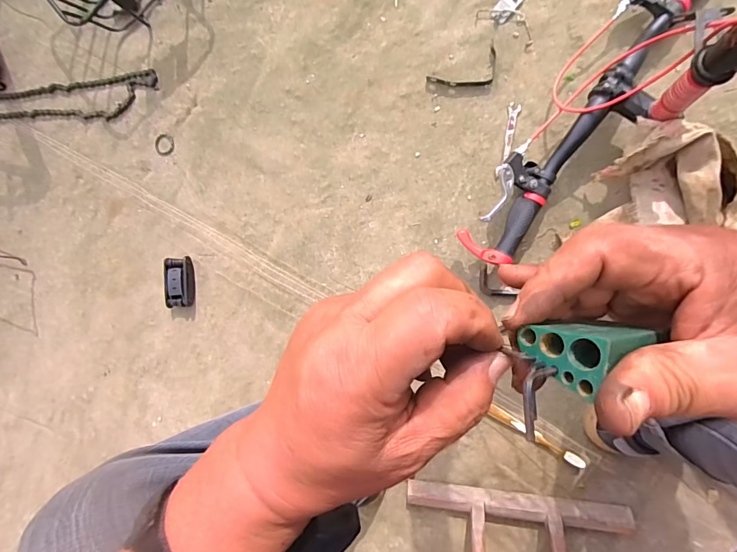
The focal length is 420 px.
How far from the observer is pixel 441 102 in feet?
2.215

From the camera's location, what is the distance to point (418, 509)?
27.19 inches

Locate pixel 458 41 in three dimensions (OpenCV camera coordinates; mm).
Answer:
(141, -369, 666)

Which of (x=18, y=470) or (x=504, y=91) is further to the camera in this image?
(x=18, y=470)

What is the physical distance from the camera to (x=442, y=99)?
2.214ft

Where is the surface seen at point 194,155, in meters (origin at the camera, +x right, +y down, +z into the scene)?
(-0.302, -0.209, 0.725)

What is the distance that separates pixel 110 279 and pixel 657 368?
82.5cm

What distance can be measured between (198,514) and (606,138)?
699 mm

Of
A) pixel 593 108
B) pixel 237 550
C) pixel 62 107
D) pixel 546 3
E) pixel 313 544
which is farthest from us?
pixel 62 107

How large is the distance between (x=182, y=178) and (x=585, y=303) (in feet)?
2.329

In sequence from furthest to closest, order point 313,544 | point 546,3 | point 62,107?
point 62,107, point 546,3, point 313,544

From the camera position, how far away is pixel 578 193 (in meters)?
0.653

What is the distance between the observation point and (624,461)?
64.2 centimetres

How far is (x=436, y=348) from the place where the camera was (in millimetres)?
151

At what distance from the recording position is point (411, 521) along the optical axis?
69.2 cm

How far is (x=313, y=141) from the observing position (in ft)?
2.297

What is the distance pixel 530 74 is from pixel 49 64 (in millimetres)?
818

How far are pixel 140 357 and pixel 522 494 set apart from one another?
67.9 cm

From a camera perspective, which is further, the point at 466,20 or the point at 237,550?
the point at 466,20

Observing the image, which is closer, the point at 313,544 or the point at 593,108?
the point at 313,544

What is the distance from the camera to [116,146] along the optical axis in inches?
28.83

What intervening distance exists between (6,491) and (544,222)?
1.089 m

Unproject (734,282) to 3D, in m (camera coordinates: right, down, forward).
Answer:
(0.129, 0.002, 0.152)
